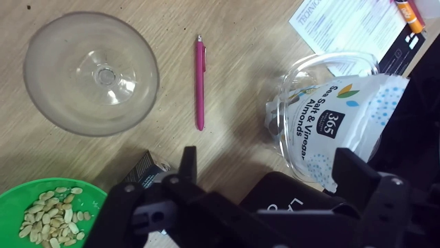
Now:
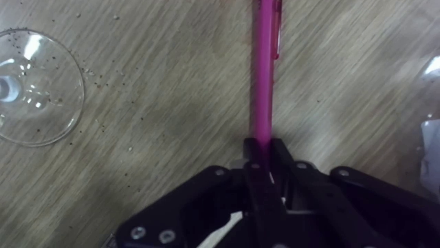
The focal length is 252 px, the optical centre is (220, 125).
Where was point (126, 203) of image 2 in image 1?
[156, 135]
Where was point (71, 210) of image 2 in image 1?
[128, 139]
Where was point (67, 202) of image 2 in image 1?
[126, 135]
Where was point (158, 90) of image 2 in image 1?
[174, 83]
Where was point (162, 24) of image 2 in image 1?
[178, 53]
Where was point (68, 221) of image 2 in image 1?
[127, 144]
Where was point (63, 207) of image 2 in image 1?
[124, 137]
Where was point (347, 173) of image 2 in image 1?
on the gripper
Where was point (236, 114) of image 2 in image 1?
[207, 95]
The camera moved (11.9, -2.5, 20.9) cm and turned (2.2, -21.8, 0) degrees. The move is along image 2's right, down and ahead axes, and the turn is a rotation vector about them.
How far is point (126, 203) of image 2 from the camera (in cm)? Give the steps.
In image 1: (156, 135)
Lens distortion: small
Without the rotation = (156, 135) rotated by (-2.2, 21.8, 0) degrees = (253, 144)
Shift in x = 253 - 126 = 127 px
Pixels from centre = 253 - 220 = 33 px
Depth = (focal length * move right - pixels from centre * move ahead) / shift = (252 * 11.9 - 33 * 20.9) / 127 = (2998.8 - 689.7) / 127 = 2309.1 / 127 = 18.2 cm
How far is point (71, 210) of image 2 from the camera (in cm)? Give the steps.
In image 1: (128, 139)
Lens distortion: small
Without the rotation = (128, 139) rotated by (-2.2, 21.8, 0) degrees = (228, 148)
Shift in x = 228 - 71 = 157 px
Pixels from centre = 228 - 220 = 8 px
Depth = (focal length * move right - pixels from centre * move ahead) / shift = (252 * 11.9 - 8 * 20.9) / 157 = (2998.8 - 167.2) / 157 = 2831.6 / 157 = 18.0 cm
